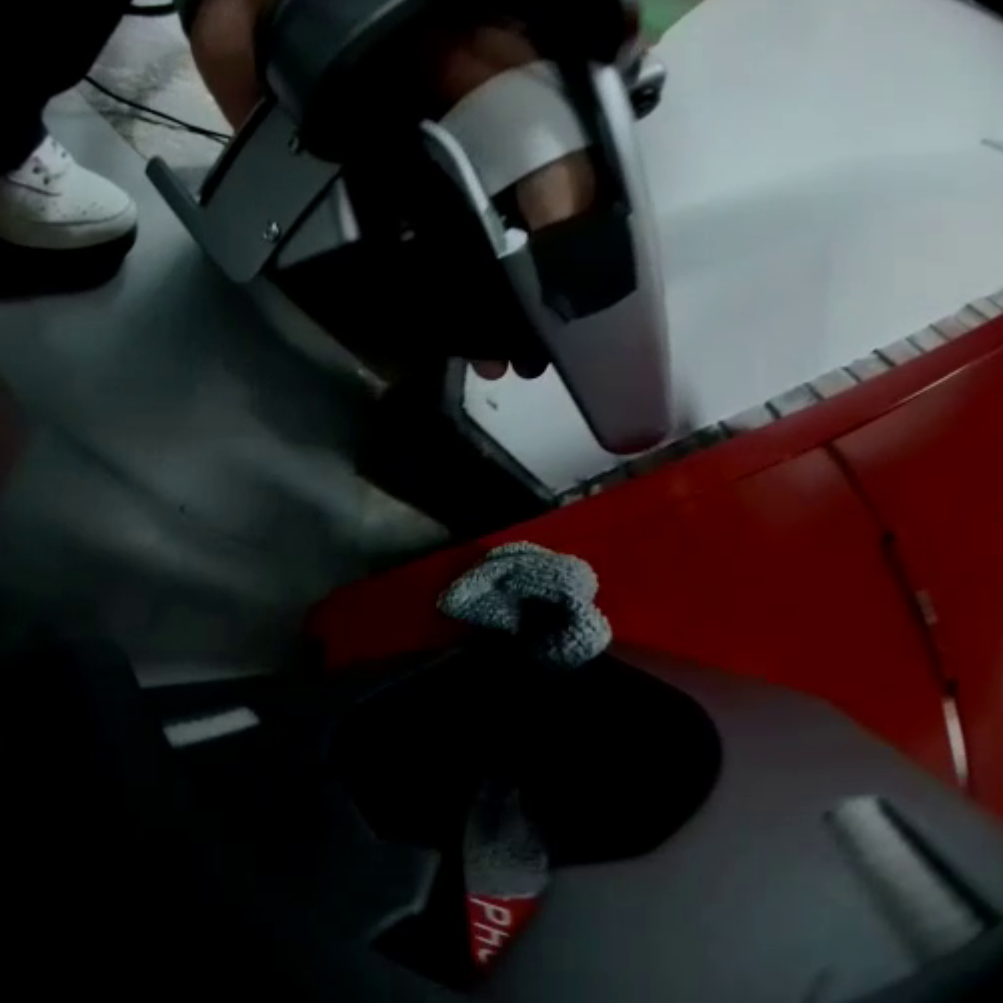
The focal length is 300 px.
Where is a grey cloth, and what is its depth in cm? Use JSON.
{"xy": [527, 599], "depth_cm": 9.9}
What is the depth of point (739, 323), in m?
0.244
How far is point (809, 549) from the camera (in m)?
0.078
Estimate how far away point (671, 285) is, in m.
0.223
